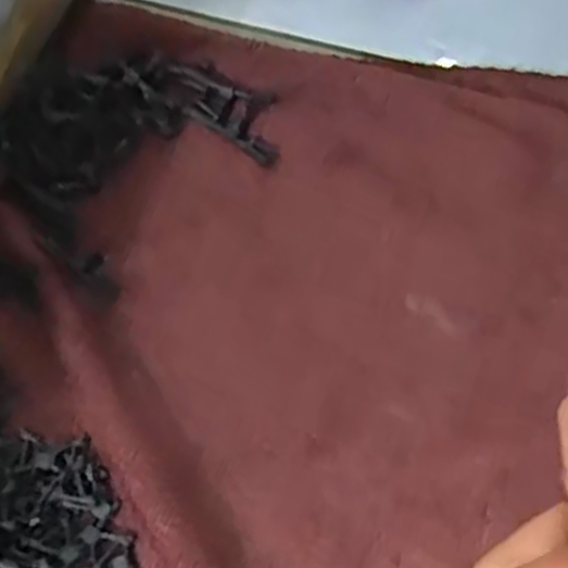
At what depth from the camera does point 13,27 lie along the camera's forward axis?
39.5 cm

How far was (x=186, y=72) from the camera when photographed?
39.8 centimetres

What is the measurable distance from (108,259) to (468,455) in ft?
0.592

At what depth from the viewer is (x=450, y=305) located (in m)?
0.339

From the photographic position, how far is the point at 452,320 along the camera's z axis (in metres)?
0.336

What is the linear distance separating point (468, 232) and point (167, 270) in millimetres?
135

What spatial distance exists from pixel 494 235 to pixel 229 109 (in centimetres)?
14.2

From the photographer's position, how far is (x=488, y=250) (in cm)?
34.0

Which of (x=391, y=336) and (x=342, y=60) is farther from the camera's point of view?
(x=342, y=60)

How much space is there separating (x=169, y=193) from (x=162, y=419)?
109 millimetres

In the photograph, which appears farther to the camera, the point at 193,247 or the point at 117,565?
the point at 193,247

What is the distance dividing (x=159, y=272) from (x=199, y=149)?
0.213 ft

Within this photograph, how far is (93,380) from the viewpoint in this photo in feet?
1.095

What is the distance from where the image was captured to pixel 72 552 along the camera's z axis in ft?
1.007

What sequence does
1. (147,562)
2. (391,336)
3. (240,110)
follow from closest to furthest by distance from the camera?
(147,562) → (391,336) → (240,110)

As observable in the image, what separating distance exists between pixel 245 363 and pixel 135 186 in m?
0.103

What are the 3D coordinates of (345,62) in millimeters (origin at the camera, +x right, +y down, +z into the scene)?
(31, -109, 394)

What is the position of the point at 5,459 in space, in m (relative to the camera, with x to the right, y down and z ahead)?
(-0.110, 0.070, 0.329)

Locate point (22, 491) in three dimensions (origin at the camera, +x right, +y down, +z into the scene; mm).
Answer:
(-102, 81, 322)

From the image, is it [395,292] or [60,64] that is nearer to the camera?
[395,292]

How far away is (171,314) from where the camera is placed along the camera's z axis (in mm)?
354

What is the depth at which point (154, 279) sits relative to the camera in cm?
36.2

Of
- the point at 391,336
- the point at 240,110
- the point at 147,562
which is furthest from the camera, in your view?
the point at 240,110
